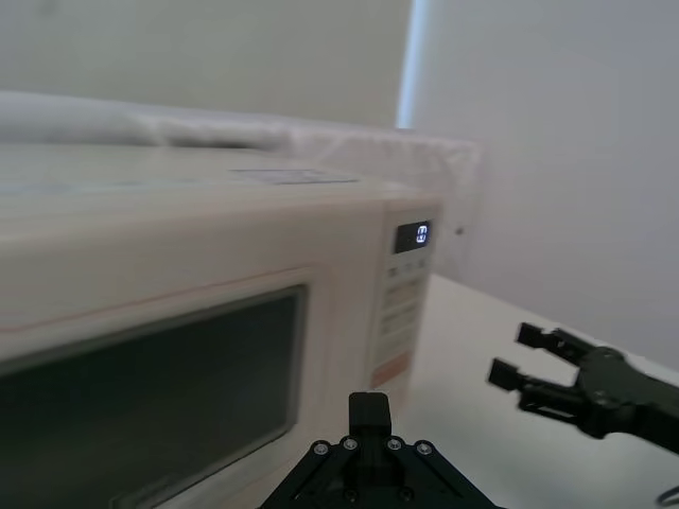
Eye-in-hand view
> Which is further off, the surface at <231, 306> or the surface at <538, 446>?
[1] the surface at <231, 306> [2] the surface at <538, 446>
[2] the surface at <538, 446>
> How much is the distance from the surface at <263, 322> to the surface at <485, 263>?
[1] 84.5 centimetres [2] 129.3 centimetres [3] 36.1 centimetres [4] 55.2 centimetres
[1] 84.5 centimetres
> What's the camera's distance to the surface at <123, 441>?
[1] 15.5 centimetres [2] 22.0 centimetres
[2] 22.0 centimetres
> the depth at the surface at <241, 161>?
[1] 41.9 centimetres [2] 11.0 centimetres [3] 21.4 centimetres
[1] 41.9 centimetres
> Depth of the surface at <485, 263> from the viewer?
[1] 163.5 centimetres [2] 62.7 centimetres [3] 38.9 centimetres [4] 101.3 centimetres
[4] 101.3 centimetres
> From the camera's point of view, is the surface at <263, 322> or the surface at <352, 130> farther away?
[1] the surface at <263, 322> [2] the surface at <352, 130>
[2] the surface at <352, 130>
